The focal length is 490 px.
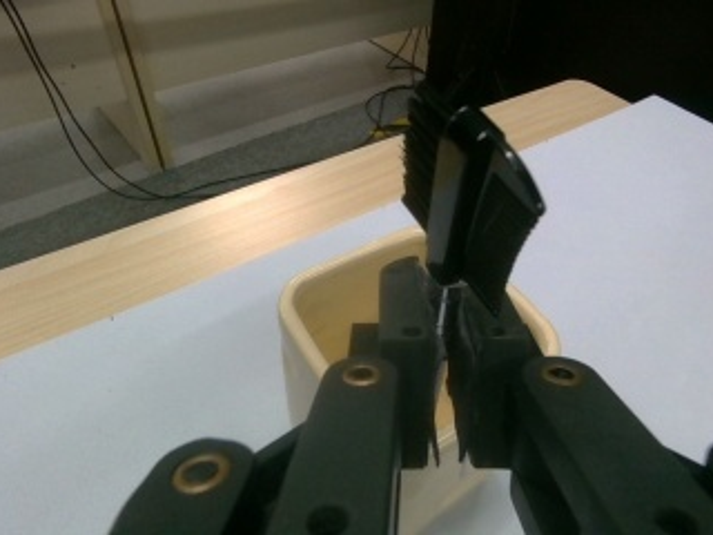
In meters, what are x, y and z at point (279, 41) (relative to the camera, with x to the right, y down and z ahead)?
(-0.226, -0.674, 1.453)

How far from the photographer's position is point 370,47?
1.806 m

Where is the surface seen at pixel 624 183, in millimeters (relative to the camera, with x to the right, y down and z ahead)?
(240, -75, 416)

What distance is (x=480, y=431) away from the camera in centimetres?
7.9

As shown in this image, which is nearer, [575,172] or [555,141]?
[575,172]

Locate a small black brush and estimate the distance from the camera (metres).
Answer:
(469, 206), 0.081 metres

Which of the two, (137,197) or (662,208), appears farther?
(137,197)

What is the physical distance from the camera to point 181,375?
270 millimetres

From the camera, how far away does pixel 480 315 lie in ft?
0.274

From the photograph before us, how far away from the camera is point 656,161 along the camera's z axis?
442 millimetres

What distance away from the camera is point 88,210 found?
136.2cm

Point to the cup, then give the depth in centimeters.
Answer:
(362, 306), 20.9 centimeters

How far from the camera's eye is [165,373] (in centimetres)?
27.0

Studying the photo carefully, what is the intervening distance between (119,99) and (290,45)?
0.522m

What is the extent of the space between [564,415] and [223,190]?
1468mm

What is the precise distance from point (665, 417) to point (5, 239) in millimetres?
1475

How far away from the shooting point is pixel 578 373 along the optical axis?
7.1 centimetres

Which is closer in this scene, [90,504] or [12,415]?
[90,504]

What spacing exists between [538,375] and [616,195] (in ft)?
1.300
